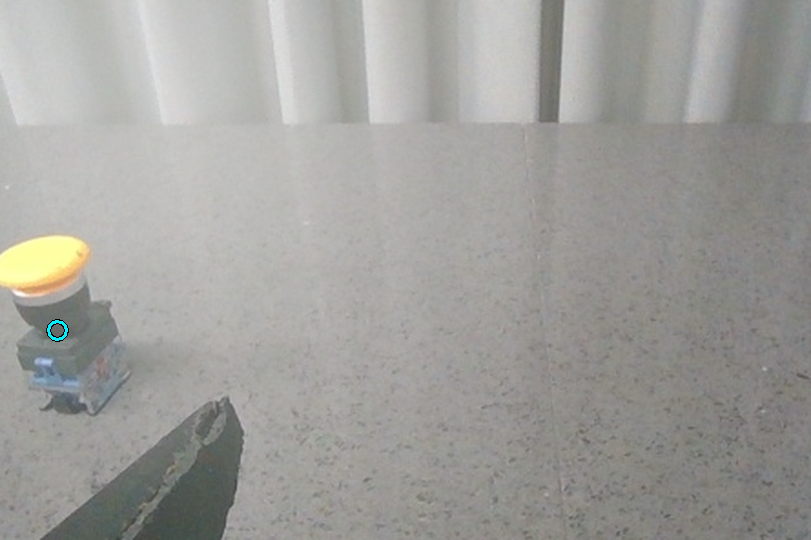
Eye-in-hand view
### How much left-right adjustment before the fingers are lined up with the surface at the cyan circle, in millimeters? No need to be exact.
Around 178 mm to the left.

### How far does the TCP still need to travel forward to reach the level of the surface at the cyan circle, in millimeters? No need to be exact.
I'd say 175 mm.

